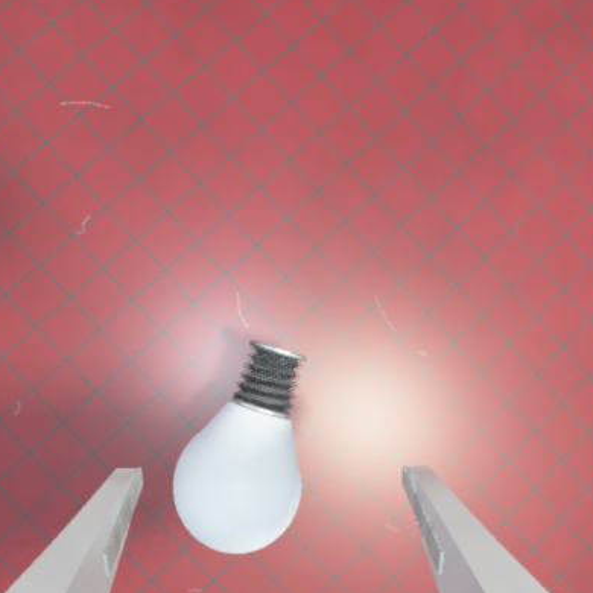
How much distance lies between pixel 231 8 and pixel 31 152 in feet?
0.376

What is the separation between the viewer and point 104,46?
0.765ft

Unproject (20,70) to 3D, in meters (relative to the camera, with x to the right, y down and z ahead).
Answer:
(-0.124, -0.101, 0.226)

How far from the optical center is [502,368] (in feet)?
0.824

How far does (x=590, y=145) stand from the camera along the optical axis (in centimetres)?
26.8

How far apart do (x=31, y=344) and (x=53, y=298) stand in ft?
0.073

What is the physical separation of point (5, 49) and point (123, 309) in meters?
0.128

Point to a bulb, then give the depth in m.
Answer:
(244, 461), 0.182 m

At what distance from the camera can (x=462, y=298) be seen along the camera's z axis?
251 millimetres

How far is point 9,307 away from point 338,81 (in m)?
0.184

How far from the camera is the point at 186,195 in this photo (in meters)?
0.233

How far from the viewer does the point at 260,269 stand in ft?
0.775

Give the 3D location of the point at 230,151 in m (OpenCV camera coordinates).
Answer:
(-0.031, -0.067, 0.238)

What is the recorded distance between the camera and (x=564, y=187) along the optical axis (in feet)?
0.866

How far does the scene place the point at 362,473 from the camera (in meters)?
0.236
